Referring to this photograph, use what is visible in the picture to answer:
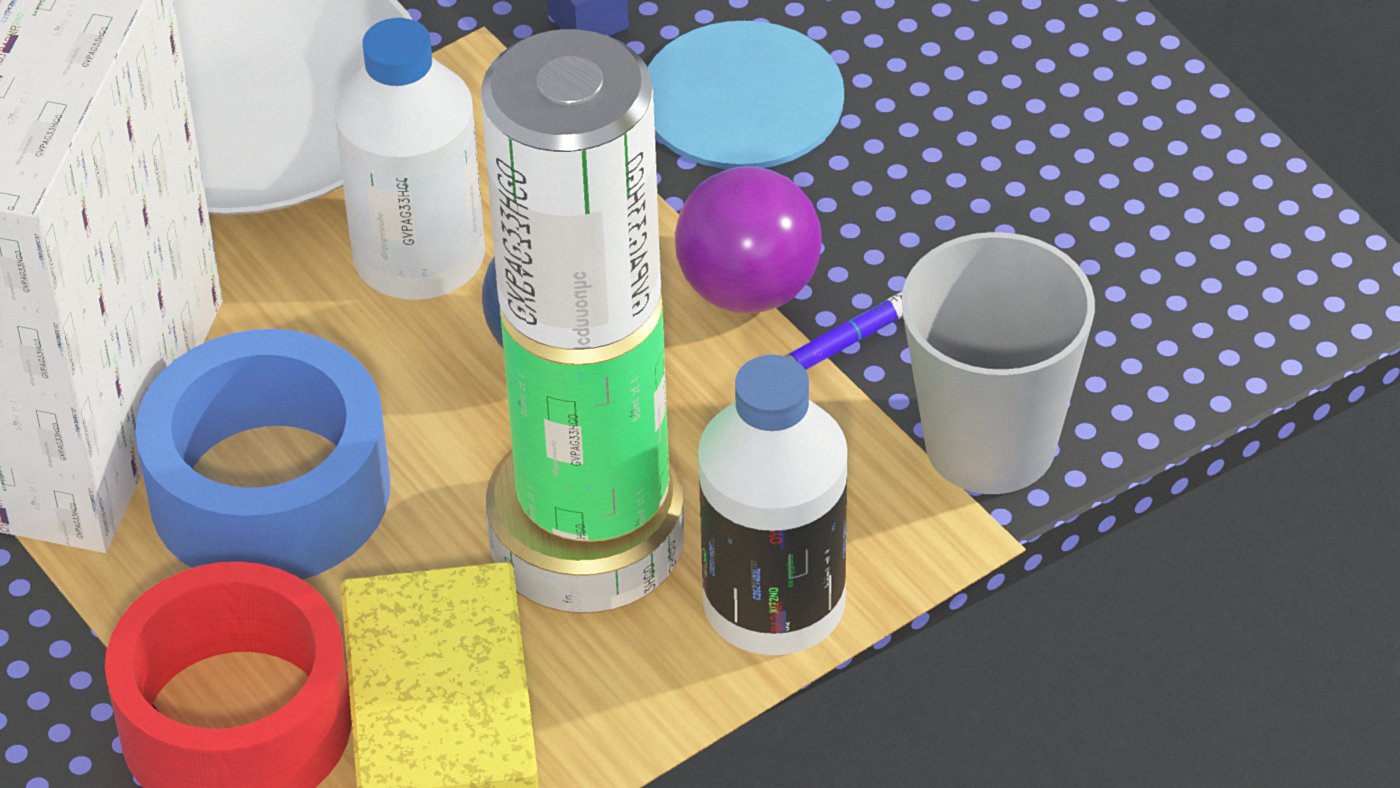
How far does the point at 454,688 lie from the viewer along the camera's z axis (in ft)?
5.44

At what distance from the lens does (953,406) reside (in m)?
1.71

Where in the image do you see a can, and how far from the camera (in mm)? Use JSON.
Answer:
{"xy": [573, 194], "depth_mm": 1538}

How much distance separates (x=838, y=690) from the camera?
8.006ft

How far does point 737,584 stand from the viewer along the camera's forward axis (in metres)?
1.68

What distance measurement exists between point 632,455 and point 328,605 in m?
0.14

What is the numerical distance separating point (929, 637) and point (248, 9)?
2.334ft

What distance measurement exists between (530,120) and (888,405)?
329mm

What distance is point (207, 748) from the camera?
5.312 feet

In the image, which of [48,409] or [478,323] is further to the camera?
[478,323]

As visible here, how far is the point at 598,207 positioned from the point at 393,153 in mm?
249

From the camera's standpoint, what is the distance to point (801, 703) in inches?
95.84

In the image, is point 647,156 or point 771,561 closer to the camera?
point 647,156

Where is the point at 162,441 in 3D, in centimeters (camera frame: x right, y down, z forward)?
(-23.2, 2.0, 172.7)

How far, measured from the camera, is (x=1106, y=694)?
7.986 feet

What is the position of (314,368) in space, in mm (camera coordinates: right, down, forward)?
(-169, -11, 1755)

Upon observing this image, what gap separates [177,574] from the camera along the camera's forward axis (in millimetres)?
1679
